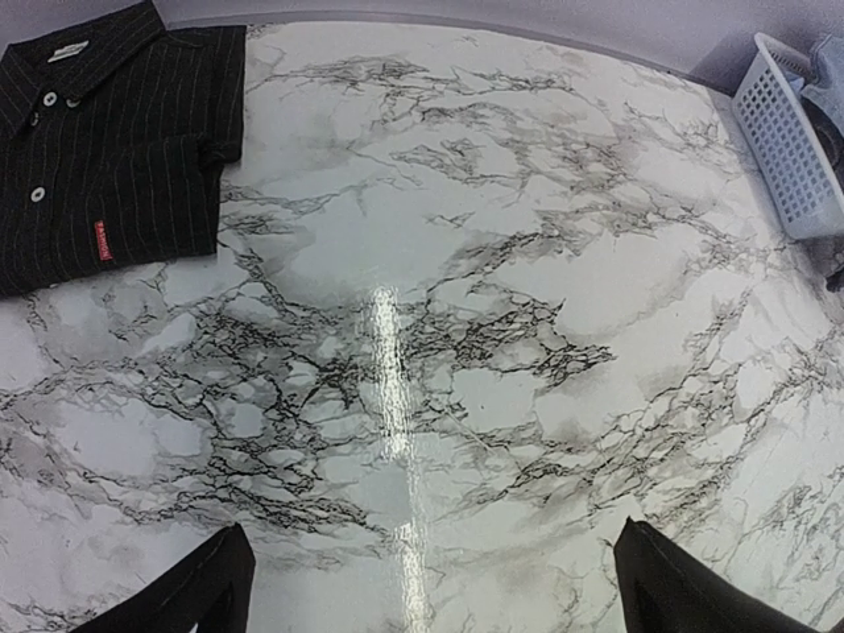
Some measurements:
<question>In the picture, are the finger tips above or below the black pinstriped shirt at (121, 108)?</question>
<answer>Below.</answer>
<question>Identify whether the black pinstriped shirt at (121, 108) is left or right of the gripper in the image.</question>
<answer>Left.</answer>
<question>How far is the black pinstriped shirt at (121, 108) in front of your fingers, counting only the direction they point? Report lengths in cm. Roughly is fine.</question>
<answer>22 centimetres.</answer>
